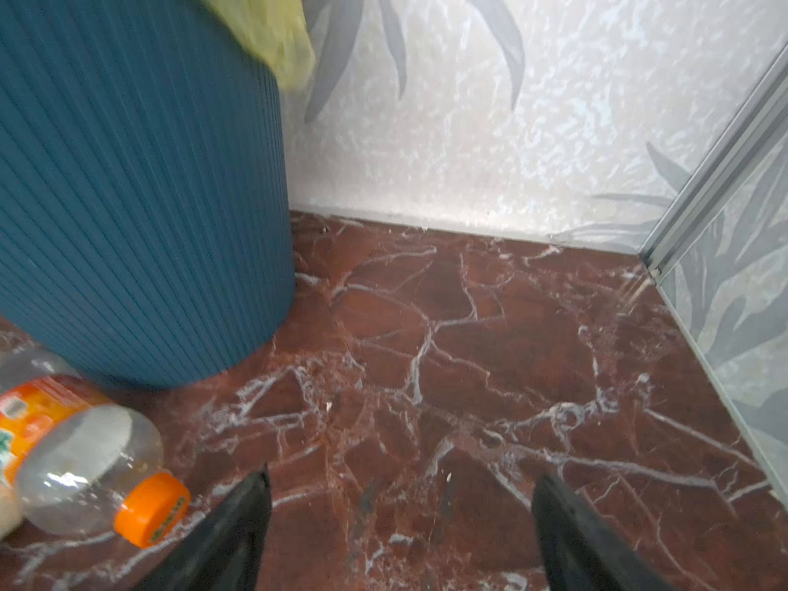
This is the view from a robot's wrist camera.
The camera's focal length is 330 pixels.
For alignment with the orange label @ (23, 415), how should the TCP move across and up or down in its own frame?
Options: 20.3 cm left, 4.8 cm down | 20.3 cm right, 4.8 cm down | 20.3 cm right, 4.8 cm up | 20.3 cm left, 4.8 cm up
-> 20.3 cm left, 4.8 cm down
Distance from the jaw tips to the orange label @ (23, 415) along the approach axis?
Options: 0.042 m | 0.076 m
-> 0.076 m
